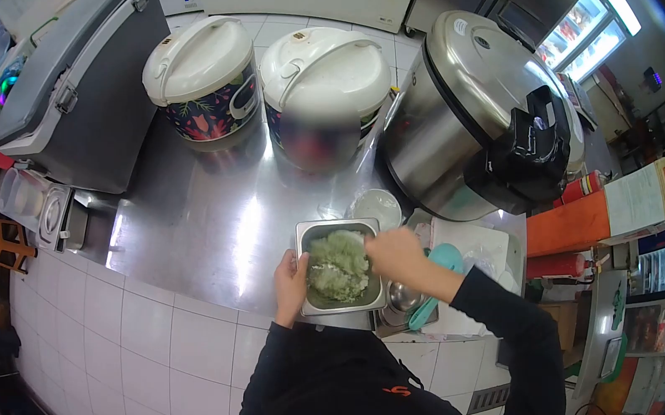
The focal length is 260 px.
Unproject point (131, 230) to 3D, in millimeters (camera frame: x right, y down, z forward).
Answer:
(-488, 50, 484)

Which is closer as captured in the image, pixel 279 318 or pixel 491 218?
pixel 279 318

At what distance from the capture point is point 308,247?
0.505 meters

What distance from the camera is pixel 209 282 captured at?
48.8cm

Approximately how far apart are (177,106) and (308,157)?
1.027 ft

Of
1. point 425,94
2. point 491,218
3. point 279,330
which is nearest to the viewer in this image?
point 279,330

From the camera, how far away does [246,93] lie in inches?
19.51

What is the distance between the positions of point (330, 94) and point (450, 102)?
21.1 cm

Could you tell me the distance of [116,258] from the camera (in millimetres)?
460

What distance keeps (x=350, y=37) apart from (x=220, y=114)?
30.3cm

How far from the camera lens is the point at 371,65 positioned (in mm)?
421

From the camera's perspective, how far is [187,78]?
1.378 feet

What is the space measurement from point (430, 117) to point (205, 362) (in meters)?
1.465

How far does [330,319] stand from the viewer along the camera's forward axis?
505 mm

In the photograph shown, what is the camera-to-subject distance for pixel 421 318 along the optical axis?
1.580 ft

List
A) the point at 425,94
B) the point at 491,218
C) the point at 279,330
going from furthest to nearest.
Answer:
the point at 491,218, the point at 425,94, the point at 279,330

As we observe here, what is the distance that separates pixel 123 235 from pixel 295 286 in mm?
463

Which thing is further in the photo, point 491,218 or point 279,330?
point 491,218

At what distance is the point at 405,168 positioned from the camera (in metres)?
0.552

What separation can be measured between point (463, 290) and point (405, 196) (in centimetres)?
31.0

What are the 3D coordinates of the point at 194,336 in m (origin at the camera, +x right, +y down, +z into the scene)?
(-0.725, 0.679, 1.085)

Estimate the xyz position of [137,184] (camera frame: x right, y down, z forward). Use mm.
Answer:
(-496, -66, 515)

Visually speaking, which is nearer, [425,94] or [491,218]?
[425,94]
